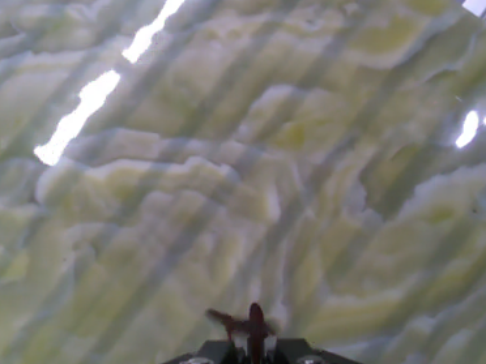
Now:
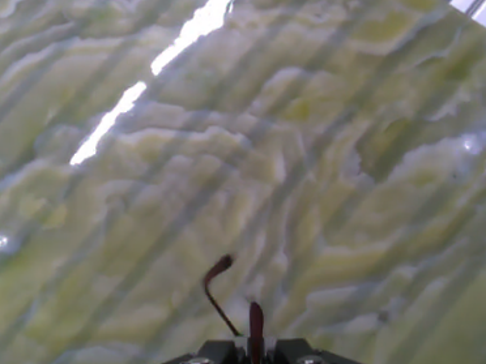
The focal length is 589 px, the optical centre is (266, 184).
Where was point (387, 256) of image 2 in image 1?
[400, 305]
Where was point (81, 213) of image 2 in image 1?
[45, 262]
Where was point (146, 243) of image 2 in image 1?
[123, 296]
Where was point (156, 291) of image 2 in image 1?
[136, 352]
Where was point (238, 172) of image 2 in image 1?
[225, 210]
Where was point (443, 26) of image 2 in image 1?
[455, 33]
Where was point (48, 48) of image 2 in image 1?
out of view
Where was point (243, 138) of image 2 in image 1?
[229, 170]
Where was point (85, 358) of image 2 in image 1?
out of view
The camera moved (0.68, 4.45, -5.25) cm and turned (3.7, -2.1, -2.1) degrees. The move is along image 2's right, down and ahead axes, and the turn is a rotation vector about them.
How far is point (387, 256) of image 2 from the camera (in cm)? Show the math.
In image 1: (400, 305)
Lens distortion: small
With the camera's turn undone = (400, 305) rotated by (-3.7, 2.1, 2.1) degrees = (420, 352)
Parallax in y = 352 - 256 = 96 px
Pixels from centre = 352 - 184 = 168 px
Depth = (focal length · move down - pixels from centre · move ahead) / parallax = (589 · 4.45 - 168 · (-5.25)) / 96 = (2621.05 - (-882)) / 96 = 3503.05 / 96 = 36.5 cm
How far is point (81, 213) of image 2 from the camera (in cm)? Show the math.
In image 1: (45, 262)
Lens distortion: small
With the camera's turn undone = (45, 262) rotated by (-3.7, 2.1, 2.1) degrees = (64, 292)
Parallax in y = 292 - 213 = 79 px
Pixels from centre = 292 - 184 = 108 px
Depth = (focal length · move down - pixels from centre · move ahead) / parallax = (589 · 4.45 - 108 · (-5.25)) / 79 = (2621.05 - (-567)) / 79 = 3188.05 / 79 = 40.4 cm
